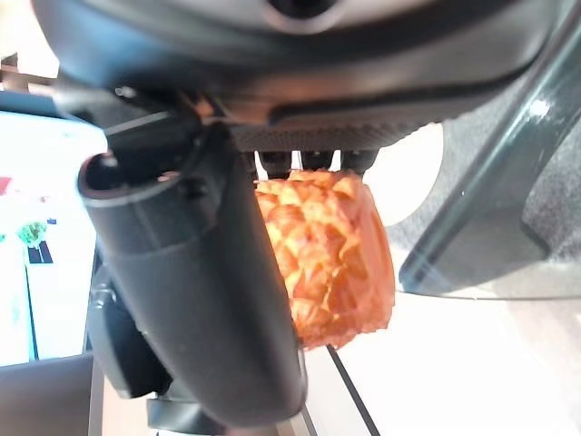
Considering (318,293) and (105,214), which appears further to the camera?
(318,293)

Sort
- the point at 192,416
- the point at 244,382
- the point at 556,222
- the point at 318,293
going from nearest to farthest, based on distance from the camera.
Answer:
the point at 244,382
the point at 318,293
the point at 192,416
the point at 556,222

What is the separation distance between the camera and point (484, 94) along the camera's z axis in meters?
0.050

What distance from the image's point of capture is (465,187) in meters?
0.285

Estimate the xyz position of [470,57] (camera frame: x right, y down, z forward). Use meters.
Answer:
(0.029, -0.027, 0.044)

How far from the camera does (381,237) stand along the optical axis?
0.403ft

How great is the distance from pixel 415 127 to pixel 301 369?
0.080 meters

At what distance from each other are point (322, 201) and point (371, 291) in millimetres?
43

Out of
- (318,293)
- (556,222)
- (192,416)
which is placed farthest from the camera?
(556,222)

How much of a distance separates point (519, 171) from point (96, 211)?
0.335 m

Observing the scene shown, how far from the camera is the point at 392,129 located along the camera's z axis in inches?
2.79

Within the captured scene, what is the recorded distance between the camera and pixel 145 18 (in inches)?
1.47

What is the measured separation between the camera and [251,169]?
121mm

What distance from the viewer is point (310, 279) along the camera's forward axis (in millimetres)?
106

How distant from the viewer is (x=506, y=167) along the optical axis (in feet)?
0.861

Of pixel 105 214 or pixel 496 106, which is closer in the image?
pixel 105 214

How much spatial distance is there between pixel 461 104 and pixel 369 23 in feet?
0.085

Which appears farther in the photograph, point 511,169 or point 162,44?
point 511,169

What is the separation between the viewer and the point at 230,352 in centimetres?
6.5

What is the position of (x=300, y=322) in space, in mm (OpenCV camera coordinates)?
(5, 37, 106)

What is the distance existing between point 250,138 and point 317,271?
0.056 m

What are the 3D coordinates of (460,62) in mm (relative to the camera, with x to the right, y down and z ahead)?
(28, -27, 44)

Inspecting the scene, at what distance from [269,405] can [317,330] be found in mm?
34
